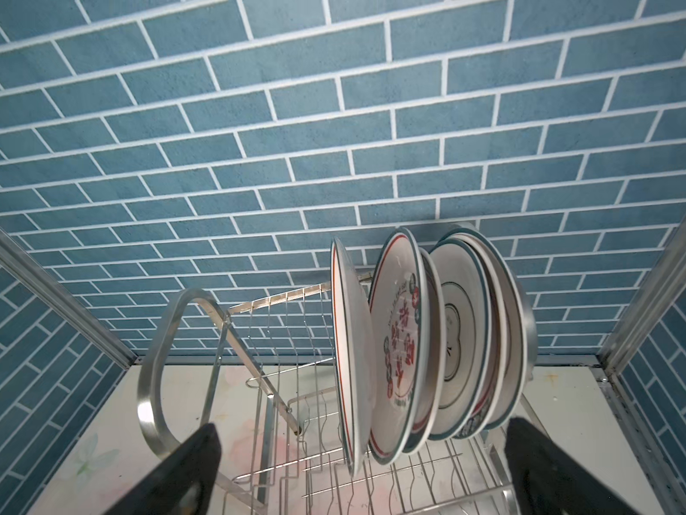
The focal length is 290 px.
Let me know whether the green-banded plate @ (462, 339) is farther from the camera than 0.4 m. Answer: nope
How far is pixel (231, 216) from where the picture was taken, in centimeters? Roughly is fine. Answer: 51 cm
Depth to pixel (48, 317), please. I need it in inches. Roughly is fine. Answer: 26 in
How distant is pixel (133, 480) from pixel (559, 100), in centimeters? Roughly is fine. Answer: 92 cm
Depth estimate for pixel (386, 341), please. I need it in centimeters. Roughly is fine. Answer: 33 cm
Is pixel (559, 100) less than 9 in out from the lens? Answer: nope
